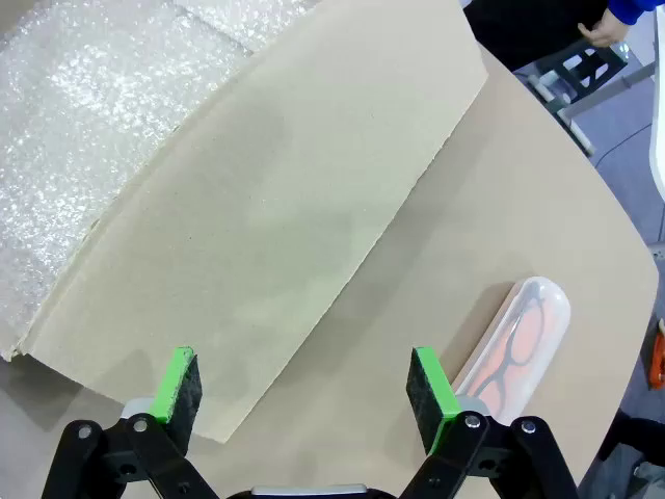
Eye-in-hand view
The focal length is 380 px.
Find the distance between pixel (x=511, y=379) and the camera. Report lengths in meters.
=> 0.277 meters
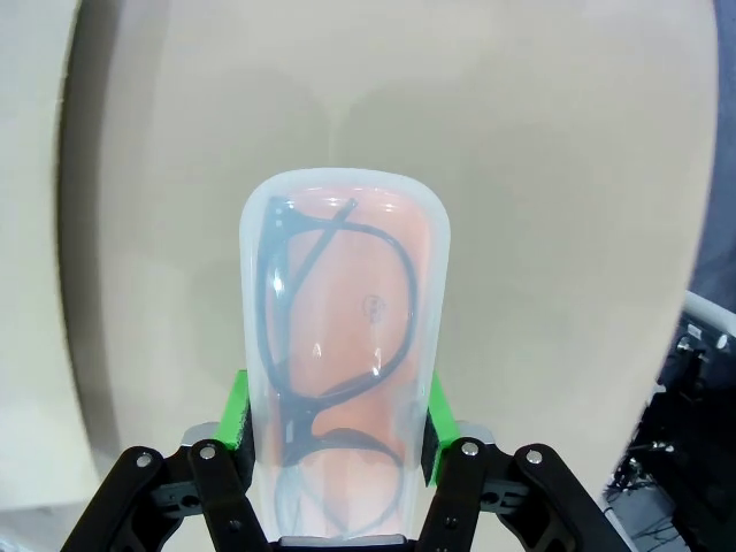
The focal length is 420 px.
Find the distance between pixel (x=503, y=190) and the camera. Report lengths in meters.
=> 0.194 meters
